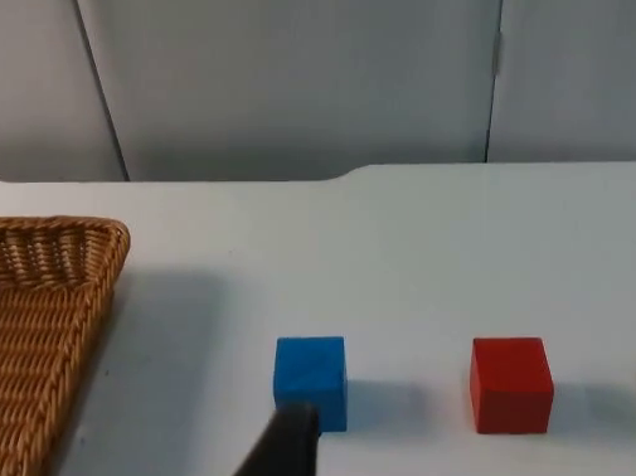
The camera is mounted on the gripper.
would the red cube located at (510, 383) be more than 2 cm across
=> Yes
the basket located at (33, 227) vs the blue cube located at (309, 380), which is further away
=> The basket
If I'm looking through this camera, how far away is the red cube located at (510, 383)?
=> 49.9 cm
